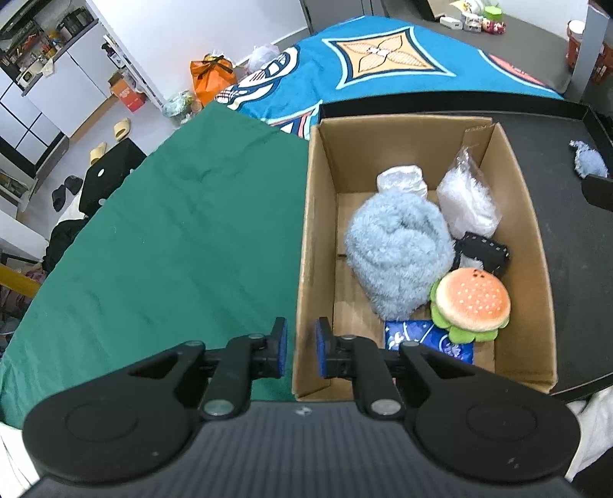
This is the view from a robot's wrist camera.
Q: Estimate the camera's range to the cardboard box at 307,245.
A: 15.6 cm.
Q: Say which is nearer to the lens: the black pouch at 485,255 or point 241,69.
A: The black pouch at 485,255.
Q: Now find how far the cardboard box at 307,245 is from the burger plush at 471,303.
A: 10.4 cm.
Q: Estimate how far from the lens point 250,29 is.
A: 100.5 cm.
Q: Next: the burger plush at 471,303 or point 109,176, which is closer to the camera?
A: The burger plush at 471,303.
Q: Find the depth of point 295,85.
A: 36.4 cm.
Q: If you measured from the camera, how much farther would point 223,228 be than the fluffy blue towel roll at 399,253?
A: 14.0 cm.
